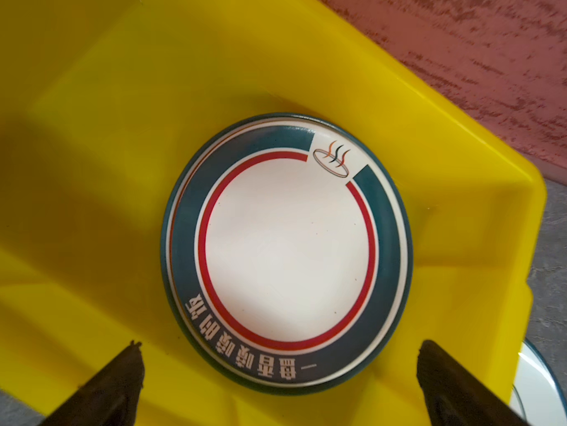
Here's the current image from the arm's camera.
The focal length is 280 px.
Relative to the camera, point (107, 65) sits at a depth of two hundred thirty millimetres.
The distance between the lens and point (90, 382) is seventy-seven millimetres.
The range from the camera to point (530, 72) is two hundred forty-six millimetres.
Point (170, 249) lies at roughly one hundred ninety-one millimetres from the camera.
